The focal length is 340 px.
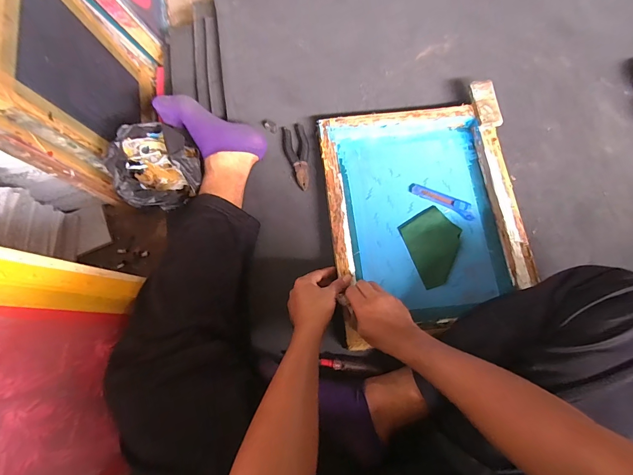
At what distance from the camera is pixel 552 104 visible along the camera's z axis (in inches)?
29.44

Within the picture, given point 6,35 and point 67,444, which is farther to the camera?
point 6,35

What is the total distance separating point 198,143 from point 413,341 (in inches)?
21.58

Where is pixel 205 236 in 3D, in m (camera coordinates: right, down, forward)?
(-0.199, -0.002, 0.600)

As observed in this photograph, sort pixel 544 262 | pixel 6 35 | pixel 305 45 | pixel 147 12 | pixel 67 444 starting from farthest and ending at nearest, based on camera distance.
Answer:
pixel 147 12 > pixel 305 45 > pixel 544 262 > pixel 6 35 > pixel 67 444

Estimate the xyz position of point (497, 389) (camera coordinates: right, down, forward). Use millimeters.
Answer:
(210, 176, 390)

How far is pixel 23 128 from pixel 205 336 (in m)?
0.447

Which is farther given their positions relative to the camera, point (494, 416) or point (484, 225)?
point (484, 225)

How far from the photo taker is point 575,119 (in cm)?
71.3

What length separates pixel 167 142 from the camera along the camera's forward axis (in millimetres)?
617

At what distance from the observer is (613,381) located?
406 millimetres

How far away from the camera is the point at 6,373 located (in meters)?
0.407

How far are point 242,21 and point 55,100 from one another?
47.2 cm

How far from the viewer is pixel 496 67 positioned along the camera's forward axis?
29.61 inches

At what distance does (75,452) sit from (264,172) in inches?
21.44

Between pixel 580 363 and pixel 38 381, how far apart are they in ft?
2.262

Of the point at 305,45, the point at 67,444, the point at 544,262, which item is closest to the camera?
the point at 67,444

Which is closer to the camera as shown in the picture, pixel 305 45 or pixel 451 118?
pixel 451 118

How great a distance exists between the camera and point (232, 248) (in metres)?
0.619

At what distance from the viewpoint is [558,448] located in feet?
1.060

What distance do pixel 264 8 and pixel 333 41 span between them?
0.221 meters

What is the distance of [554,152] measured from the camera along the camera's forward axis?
695 millimetres

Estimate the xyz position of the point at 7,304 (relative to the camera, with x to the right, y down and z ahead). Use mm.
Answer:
(-380, 83, 413)
